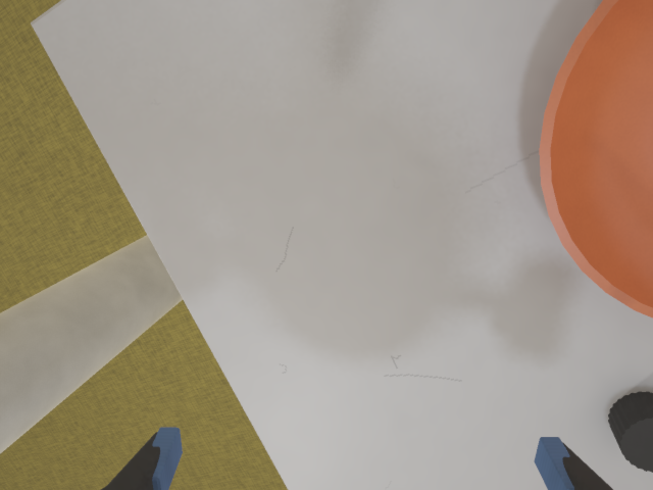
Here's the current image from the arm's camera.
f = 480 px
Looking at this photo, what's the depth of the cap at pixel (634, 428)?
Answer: 6.8 inches
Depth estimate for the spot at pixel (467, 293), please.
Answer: 7.3 inches
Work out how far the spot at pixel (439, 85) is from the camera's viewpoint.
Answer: 6.5 inches
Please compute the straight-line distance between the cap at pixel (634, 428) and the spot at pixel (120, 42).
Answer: 9.3 inches
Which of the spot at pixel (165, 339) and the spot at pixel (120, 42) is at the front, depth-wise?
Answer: the spot at pixel (120, 42)
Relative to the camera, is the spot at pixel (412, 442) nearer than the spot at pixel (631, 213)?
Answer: no
